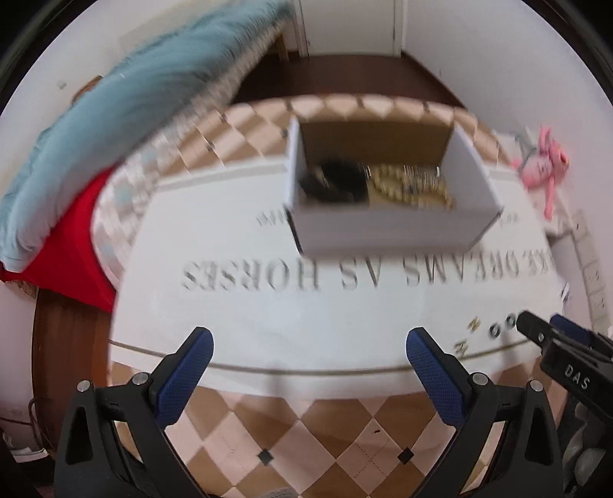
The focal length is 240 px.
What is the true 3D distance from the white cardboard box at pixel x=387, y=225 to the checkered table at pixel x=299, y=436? 7.3 inches.
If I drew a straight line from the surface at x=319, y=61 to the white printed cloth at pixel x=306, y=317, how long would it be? 81.0 inches.
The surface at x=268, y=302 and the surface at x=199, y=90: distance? 21.0 inches.
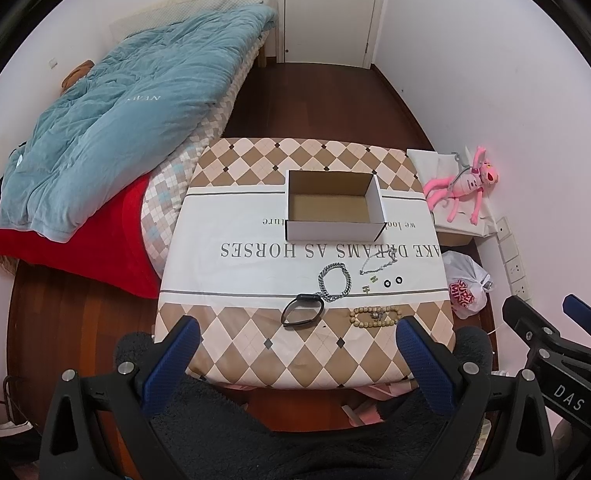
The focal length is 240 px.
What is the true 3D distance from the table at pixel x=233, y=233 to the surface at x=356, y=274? 9.7 inches.
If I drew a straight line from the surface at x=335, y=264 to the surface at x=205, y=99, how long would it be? 21.5 inches.
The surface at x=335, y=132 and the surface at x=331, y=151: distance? 33.4 inches.
